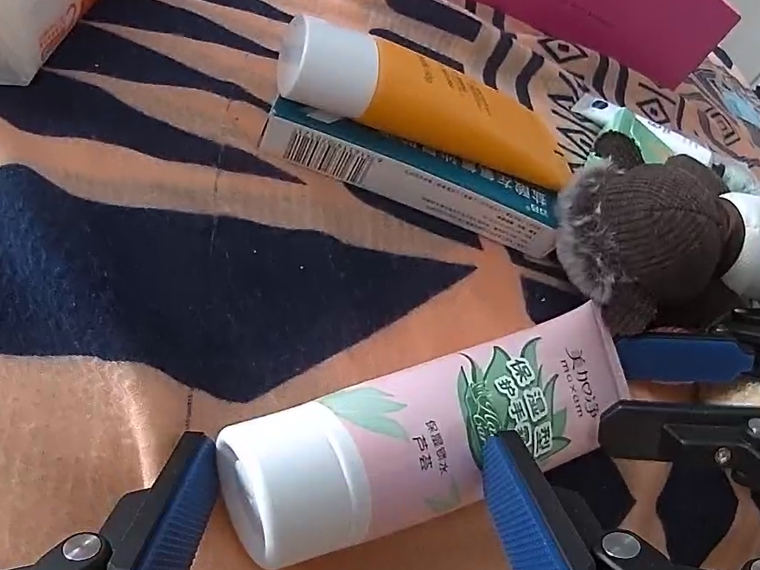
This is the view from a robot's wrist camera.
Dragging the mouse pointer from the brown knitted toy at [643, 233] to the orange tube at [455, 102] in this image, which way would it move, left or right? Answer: left
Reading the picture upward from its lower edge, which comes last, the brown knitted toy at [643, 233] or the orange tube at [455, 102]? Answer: the orange tube
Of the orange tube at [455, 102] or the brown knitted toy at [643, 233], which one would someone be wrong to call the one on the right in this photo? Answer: the orange tube
